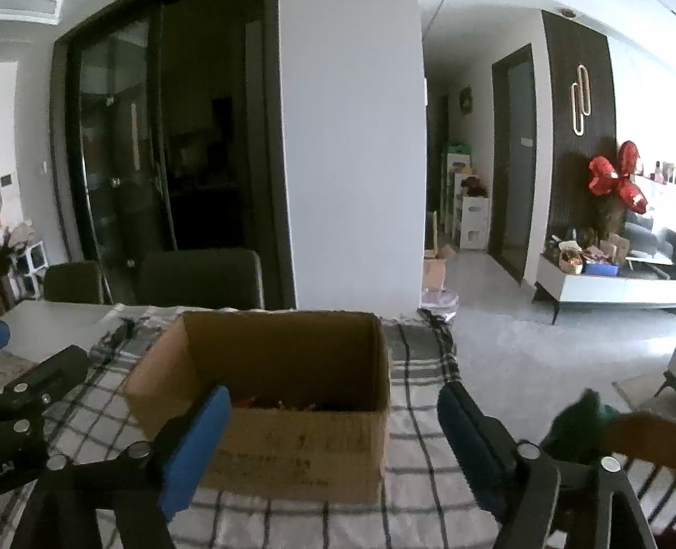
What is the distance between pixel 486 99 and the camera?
289.6 centimetres

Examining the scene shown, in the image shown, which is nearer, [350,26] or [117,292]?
[350,26]

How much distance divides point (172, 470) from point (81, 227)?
2234 millimetres

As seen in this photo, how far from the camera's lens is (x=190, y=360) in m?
0.358

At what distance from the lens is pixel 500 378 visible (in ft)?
4.705

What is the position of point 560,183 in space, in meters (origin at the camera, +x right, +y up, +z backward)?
(1.610, 0.688, -1.856)

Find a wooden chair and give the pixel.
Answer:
(666, 457)

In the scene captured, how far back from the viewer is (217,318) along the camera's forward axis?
347 mm

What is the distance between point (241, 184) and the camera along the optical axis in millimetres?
1541

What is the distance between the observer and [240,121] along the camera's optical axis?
4.678 ft

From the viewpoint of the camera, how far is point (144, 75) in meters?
1.238

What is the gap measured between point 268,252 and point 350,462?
1407 millimetres

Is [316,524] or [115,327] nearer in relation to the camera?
[316,524]

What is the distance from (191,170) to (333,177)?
0.779m

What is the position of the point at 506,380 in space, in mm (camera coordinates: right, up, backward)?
(862, -527, -1409)

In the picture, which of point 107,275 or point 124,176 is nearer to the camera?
point 124,176

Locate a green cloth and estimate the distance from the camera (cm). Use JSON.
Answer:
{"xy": [583, 420], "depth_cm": 26.4}

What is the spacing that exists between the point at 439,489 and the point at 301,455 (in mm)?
168

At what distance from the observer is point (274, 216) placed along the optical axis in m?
1.435
